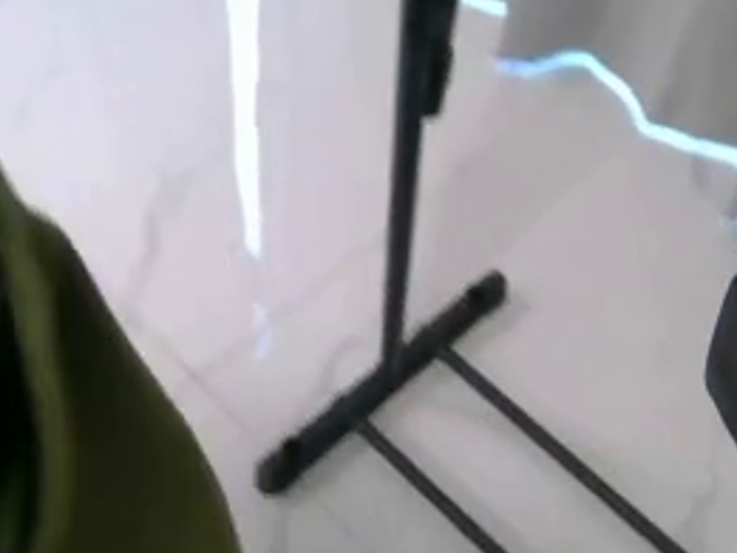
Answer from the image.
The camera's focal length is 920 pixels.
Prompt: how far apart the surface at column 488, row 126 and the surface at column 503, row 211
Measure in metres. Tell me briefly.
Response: My estimate is 0.15 m.

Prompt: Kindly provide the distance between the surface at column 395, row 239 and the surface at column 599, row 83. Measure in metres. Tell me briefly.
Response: Around 0.67 m.

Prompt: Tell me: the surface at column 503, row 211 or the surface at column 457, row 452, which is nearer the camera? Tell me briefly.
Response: It's the surface at column 457, row 452.

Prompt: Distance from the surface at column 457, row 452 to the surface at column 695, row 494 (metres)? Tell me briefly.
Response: Best guess: 0.27 m.

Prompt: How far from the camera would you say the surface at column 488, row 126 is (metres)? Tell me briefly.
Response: It's roughly 1.37 m from the lens.

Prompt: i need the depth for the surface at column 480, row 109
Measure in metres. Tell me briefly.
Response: 1.39 m.

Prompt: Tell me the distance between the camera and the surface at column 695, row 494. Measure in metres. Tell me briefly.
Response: Its depth is about 1.06 m.

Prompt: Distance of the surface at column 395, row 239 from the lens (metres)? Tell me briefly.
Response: 0.88 m.

